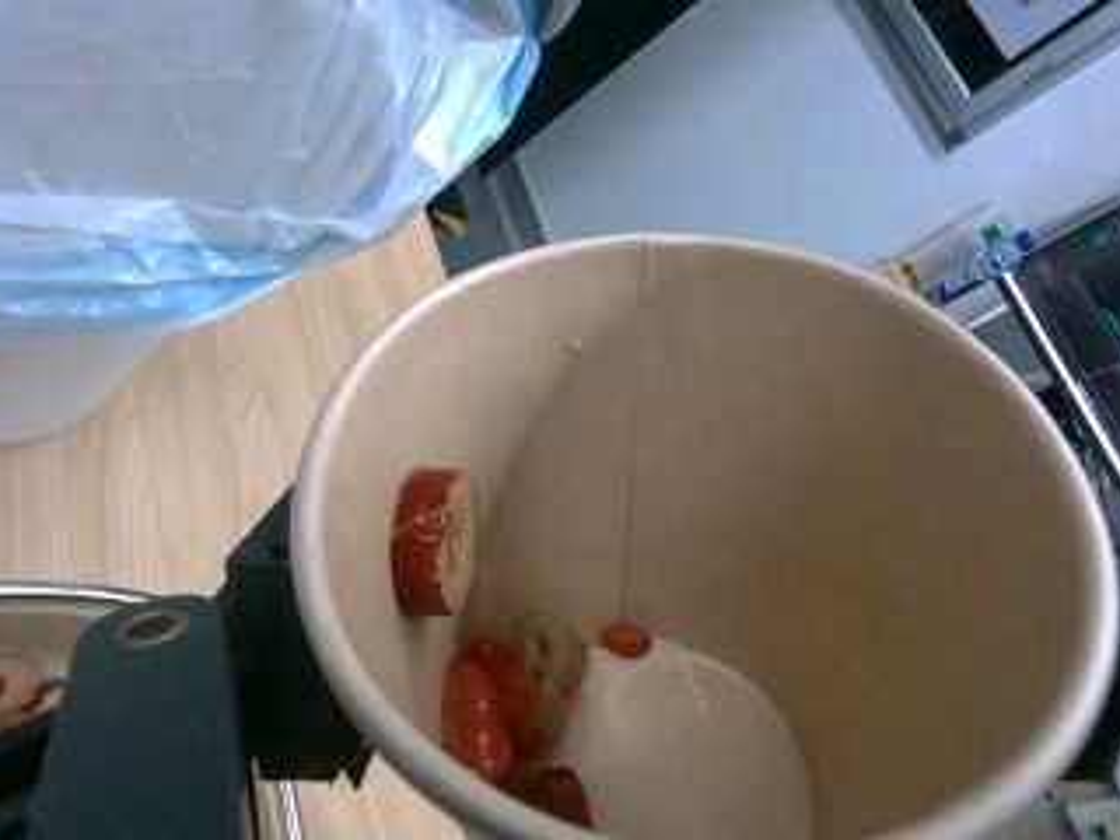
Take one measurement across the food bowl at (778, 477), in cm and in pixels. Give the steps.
Physical size: about 7.3 cm
Edge pixels: (292, 535), (1104, 535)
Size in the image = 1104 - 292 = 812 px
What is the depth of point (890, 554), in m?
0.097
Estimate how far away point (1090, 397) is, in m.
1.520
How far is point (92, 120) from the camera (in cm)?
14.7
